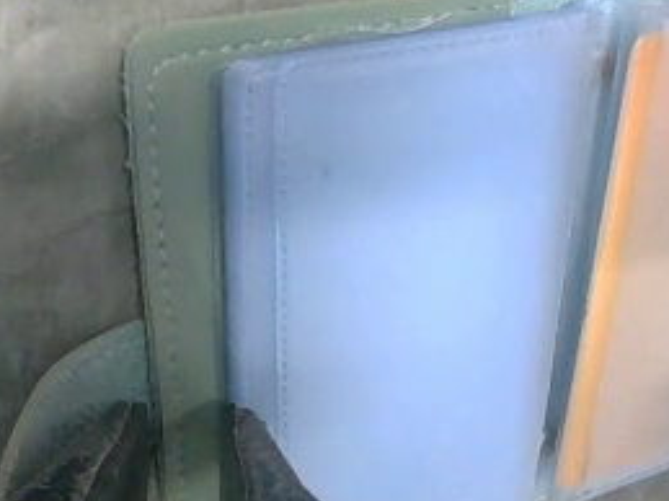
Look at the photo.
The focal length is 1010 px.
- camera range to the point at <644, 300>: 19 cm
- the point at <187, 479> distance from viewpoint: 16 cm
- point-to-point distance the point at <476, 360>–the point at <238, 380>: 4 cm
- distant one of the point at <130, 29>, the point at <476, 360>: the point at <476, 360>
